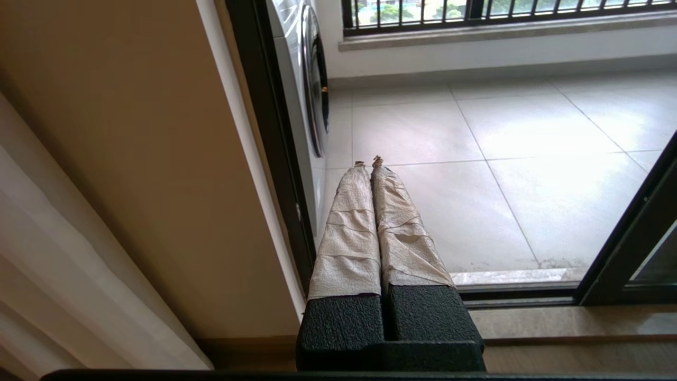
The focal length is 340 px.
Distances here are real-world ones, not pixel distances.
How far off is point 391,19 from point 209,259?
198.7 centimetres

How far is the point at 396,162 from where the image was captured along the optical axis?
164.8 cm

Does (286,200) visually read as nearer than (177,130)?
No

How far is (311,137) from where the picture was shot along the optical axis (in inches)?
40.20

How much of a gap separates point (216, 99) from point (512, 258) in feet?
3.77

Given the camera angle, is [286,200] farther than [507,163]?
No

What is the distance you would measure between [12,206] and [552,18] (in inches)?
100.63

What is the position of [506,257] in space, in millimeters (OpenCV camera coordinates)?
(591, 220, 1225)

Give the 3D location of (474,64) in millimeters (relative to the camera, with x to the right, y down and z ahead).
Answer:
(822, -812, 2123)

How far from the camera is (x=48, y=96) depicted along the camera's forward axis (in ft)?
1.43

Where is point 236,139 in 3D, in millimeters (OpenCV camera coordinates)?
(-149, -81, 490)

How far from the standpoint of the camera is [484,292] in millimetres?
1074

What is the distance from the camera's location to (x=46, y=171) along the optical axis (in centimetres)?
45.5

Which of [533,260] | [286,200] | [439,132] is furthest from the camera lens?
[439,132]

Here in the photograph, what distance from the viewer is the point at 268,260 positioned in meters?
0.70

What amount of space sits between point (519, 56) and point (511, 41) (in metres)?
0.13

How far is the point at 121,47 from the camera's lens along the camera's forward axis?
1.297 feet

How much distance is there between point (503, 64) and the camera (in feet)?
6.95

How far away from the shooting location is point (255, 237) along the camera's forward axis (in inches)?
25.48

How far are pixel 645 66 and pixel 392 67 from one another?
60.09 inches

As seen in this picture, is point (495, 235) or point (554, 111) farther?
point (554, 111)

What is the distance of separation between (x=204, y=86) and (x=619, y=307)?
1236 mm

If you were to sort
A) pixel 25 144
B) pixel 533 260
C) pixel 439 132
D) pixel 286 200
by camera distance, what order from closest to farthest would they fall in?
pixel 25 144 → pixel 286 200 → pixel 533 260 → pixel 439 132
